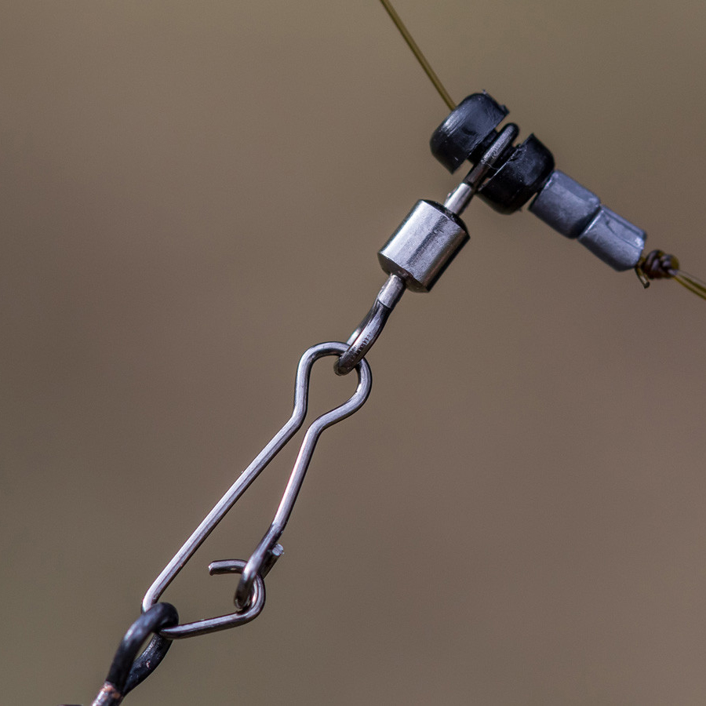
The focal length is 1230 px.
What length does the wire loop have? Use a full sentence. The estimated length of the wire loop is 1.7cm.
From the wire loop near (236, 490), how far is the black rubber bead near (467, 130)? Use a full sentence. Measured in 3D, the distance from the wire loop near (236, 490) to the black rubber bead near (467, 130) is 2.3cm.
